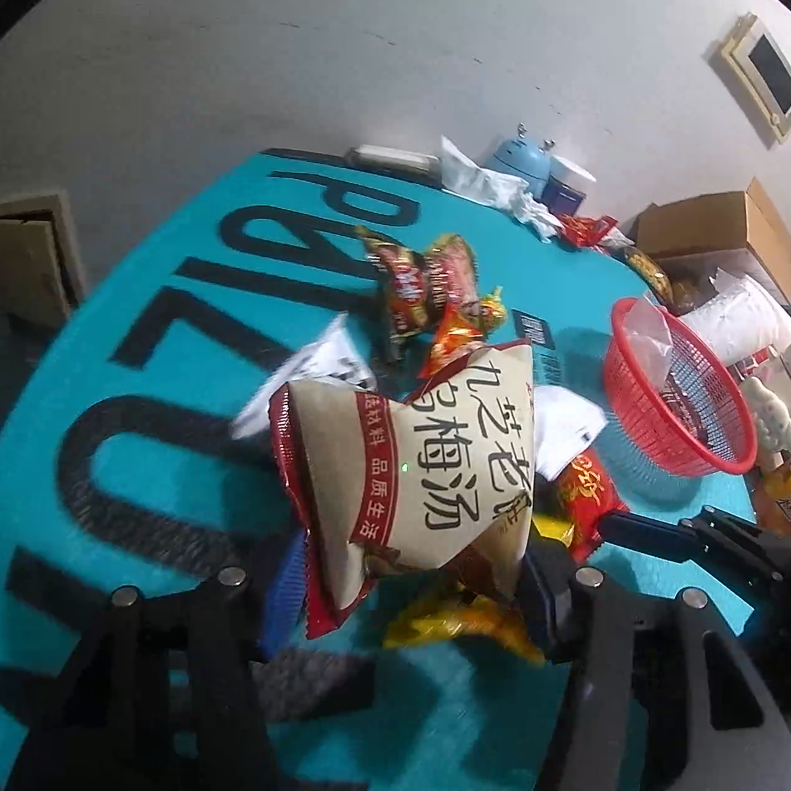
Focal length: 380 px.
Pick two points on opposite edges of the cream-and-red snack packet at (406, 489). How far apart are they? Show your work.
Actual span ≈ 6.2 cm
Endpoints: (296, 510), (534, 467)
Span in the image = √((534 - 296)² + (510 - 467)²) = 242 px
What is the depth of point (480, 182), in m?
0.422
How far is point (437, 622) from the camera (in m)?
0.131
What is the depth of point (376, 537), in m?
0.085
